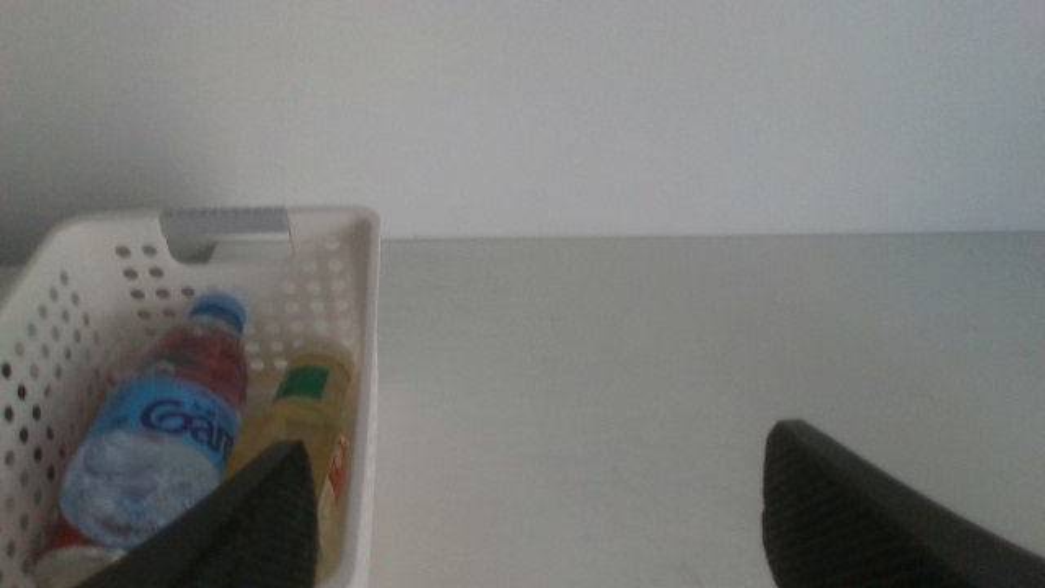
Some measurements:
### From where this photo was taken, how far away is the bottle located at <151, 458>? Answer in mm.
approx. 330 mm

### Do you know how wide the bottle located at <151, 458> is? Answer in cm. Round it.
approx. 6 cm

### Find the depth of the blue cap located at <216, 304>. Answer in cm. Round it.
approx. 45 cm

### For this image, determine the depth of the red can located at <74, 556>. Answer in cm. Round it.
approx. 32 cm

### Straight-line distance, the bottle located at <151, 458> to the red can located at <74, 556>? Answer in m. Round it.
approx. 0.05 m

